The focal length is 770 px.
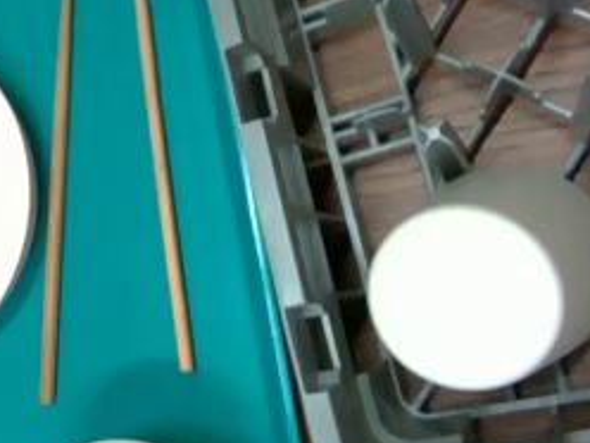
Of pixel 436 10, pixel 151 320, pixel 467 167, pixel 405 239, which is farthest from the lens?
pixel 151 320

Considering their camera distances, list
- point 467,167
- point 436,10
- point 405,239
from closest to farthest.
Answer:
point 405,239 → point 467,167 → point 436,10

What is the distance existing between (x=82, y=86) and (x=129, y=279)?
0.356 ft

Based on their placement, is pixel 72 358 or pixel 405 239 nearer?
pixel 405 239

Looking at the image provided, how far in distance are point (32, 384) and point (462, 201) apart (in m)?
0.27

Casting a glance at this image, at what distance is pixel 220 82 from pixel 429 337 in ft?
0.62

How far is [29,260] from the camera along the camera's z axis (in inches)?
16.08

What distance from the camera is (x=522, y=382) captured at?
335 millimetres

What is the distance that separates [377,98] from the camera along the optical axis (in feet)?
1.19

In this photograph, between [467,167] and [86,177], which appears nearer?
[467,167]

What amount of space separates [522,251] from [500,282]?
0.42 inches

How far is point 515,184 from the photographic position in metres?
0.27

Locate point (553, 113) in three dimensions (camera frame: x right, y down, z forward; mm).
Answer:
(102, -45, 344)

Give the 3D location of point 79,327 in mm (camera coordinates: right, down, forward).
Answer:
(-114, 57, 399)

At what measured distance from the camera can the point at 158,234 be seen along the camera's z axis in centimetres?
39.0

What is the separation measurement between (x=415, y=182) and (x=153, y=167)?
129 mm

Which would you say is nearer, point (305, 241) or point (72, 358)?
point (305, 241)

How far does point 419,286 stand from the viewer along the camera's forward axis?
0.816 ft

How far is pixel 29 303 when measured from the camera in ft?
1.34

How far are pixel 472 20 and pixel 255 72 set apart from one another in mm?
116

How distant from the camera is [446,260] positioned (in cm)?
24.5

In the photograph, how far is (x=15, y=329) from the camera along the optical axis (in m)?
0.41

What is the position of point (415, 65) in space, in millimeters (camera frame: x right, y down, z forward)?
(50, -68, 352)
